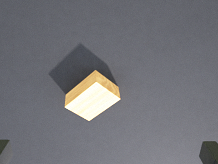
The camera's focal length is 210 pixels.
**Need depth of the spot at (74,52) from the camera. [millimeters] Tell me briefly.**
In camera coordinates, the spot at (74,52) has a depth of 157 millimeters.

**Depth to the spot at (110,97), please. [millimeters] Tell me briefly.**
The camera sees the spot at (110,97) at a depth of 172 millimeters.

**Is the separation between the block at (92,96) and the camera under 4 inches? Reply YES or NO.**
NO

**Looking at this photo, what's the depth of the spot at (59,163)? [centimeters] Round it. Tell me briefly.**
In this image, the depth of the spot at (59,163) is roughly 27 centimeters.

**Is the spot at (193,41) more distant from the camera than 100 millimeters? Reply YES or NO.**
YES

